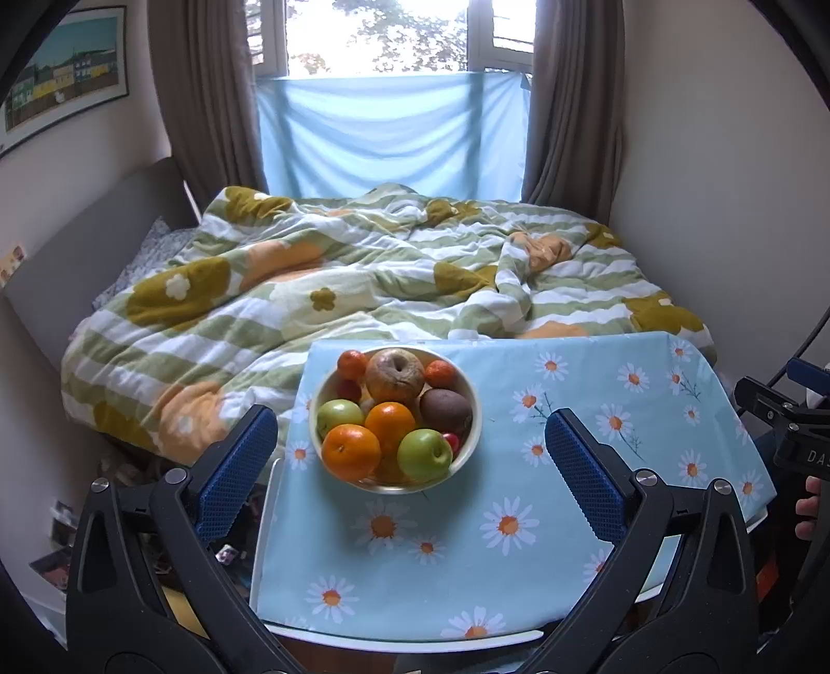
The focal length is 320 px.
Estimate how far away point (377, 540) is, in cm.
27.0
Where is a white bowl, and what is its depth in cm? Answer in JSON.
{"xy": [470, 394], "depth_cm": 37.2}
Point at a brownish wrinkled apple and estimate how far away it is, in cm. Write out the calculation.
Position in the image: (395, 369)
Edge pixels: (362, 375), (424, 378)
Span in pixels = √((424 − 362)² + (378 − 375)²) = 62 px
True span ≈ 7.1 cm
Depth = focal length × true span ÷ span in pixels = 320 × 7.1 ÷ 62 = 36.6 cm
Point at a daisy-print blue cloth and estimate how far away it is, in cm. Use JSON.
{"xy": [519, 519], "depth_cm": 28.2}
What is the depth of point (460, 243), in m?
1.064
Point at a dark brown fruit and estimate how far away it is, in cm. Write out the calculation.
Position in the image: (445, 410)
Edge pixels: (419, 401), (471, 421)
Span in pixels = √((471 − 419)² + (421 − 401)²) = 56 px
True span ≈ 6.5 cm
Depth = focal length × true span ÷ span in pixels = 320 × 6.5 ÷ 56 = 37.1 cm
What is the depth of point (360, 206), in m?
1.221
